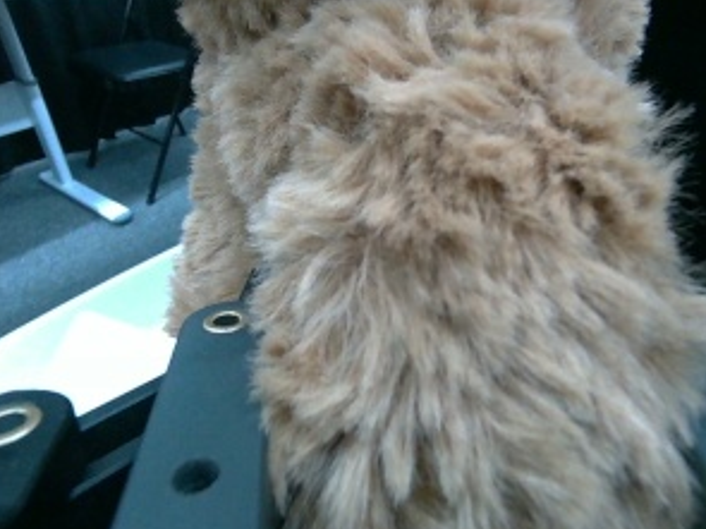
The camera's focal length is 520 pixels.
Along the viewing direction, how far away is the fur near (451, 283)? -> 2.4 inches
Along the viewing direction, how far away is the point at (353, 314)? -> 2.5 inches
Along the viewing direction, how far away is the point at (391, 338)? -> 2.4 inches
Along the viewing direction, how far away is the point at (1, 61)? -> 69.3 inches
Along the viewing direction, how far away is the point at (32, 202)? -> 74.3 inches
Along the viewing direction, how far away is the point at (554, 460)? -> 2.2 inches
